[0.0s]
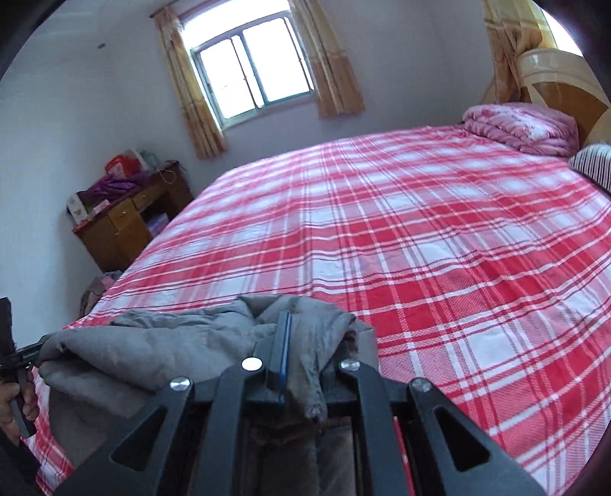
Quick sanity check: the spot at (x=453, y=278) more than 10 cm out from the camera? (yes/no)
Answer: yes
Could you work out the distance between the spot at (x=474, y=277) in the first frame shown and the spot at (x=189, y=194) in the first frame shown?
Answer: 251.7 cm
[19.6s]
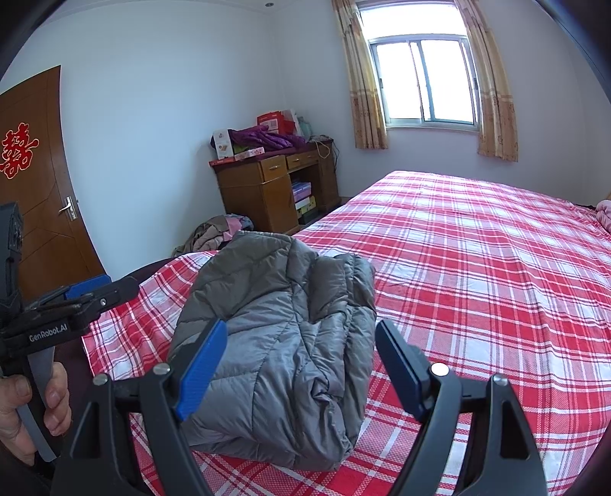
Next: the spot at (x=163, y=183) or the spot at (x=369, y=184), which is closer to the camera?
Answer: the spot at (x=163, y=183)
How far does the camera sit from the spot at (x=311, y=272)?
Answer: 31.1 cm
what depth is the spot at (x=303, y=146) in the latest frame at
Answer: 182.8 cm
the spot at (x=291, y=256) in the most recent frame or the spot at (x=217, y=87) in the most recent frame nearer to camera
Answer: the spot at (x=291, y=256) in the most recent frame
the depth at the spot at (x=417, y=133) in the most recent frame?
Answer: 171.6 cm
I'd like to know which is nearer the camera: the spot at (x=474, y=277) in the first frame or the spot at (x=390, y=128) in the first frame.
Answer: the spot at (x=474, y=277) in the first frame
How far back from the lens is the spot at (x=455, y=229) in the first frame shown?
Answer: 31.7 cm
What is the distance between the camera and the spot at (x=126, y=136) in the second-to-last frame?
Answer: 185.0 cm
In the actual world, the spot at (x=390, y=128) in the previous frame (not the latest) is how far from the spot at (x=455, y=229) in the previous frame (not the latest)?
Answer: 190.4 cm
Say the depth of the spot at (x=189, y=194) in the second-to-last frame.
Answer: 221.4 cm
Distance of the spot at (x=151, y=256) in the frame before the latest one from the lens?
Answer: 62.8 cm
